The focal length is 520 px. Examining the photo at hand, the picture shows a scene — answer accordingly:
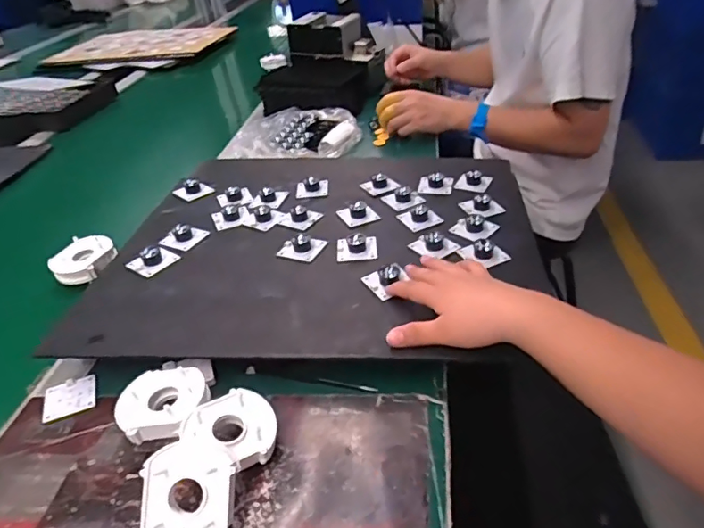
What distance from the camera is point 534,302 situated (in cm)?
40.2

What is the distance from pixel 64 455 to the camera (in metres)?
0.449

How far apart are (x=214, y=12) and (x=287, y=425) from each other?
2.117 m

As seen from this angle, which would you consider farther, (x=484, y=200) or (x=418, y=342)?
(x=484, y=200)

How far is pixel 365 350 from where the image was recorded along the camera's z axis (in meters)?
0.461

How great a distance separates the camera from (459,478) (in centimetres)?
83.0

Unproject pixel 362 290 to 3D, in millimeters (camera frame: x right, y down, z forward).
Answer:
(12, 27, 526)

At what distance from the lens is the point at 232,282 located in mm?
560

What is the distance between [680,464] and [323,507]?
0.254 m

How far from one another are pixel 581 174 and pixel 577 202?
7.3cm

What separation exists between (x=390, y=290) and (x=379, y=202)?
0.645ft

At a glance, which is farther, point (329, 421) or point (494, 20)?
point (494, 20)

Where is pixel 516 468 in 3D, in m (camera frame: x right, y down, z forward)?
(0.262, 0.326, 0.805)

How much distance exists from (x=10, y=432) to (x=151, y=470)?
0.627 ft

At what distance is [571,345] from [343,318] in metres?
0.208

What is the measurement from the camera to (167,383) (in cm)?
45.3

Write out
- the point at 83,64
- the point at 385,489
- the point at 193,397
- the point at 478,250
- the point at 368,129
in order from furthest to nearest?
the point at 83,64, the point at 368,129, the point at 478,250, the point at 193,397, the point at 385,489

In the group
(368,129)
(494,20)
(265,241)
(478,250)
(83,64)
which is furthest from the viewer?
(83,64)

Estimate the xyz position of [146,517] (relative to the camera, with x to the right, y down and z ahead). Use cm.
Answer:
(-13.8, 17.2, 36.0)

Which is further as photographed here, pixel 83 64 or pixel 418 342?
pixel 83 64

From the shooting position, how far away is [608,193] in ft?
6.774

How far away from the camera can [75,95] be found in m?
1.218

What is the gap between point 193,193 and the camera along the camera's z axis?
741mm
